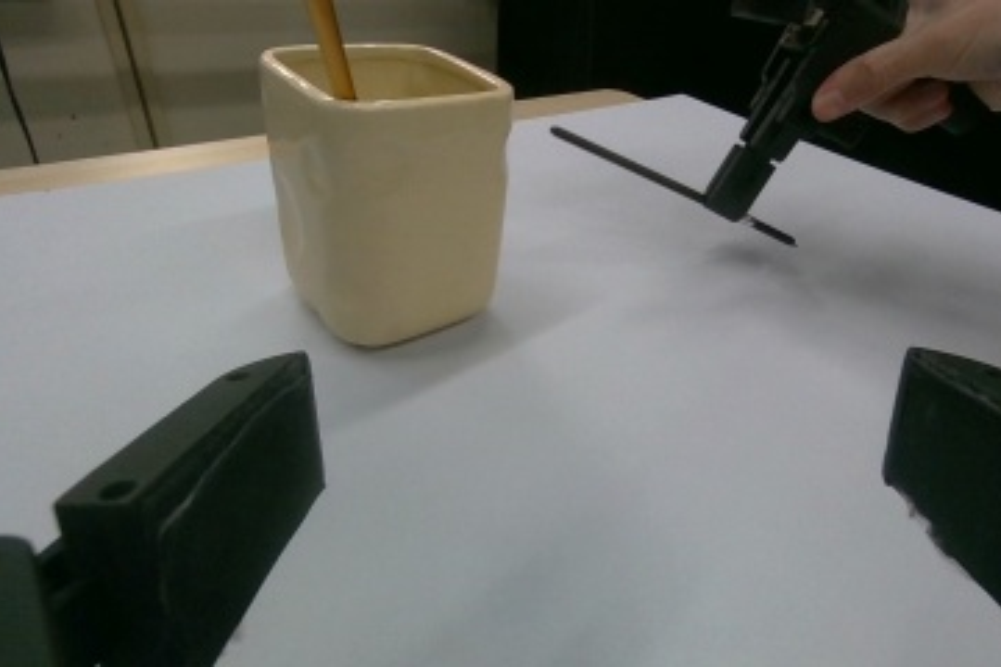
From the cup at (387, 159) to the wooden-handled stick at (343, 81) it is 3 cm.
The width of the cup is 10 cm.
